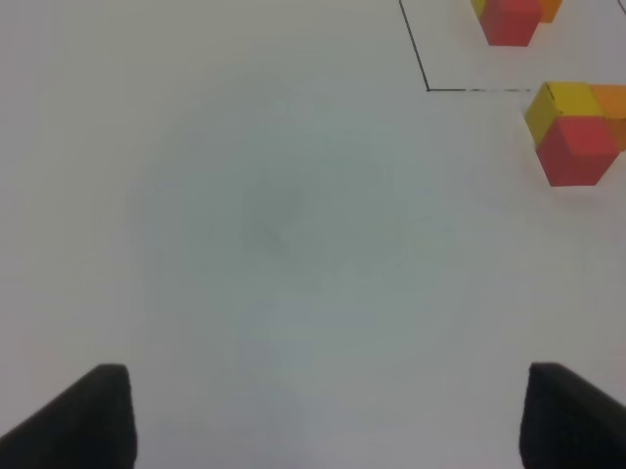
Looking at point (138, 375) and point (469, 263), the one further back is point (469, 263).
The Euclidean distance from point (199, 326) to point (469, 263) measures 19.3 centimetres.
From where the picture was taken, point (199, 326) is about 37.5 centimetres away.
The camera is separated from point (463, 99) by 52.2 centimetres.
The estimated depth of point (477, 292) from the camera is 41.0 centimetres.
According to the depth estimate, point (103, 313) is 37.3 centimetres from the camera.
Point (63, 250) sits 39.6 centimetres from the camera.
